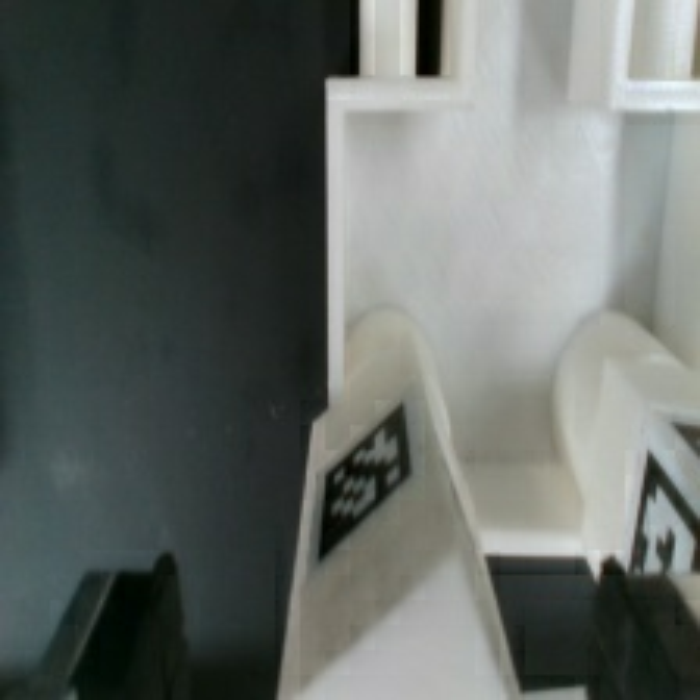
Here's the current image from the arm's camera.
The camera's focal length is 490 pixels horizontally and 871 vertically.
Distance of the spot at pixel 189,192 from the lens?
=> approx. 5.9 in
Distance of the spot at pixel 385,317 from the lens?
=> approx. 6.0 in
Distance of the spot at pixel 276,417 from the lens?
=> approx. 6.4 in
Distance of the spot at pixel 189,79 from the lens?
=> approx. 5.7 in
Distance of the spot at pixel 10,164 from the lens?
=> approx. 5.9 in
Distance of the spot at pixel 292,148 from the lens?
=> approx. 5.8 in
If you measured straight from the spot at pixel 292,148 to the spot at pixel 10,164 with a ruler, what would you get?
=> approx. 3.4 in
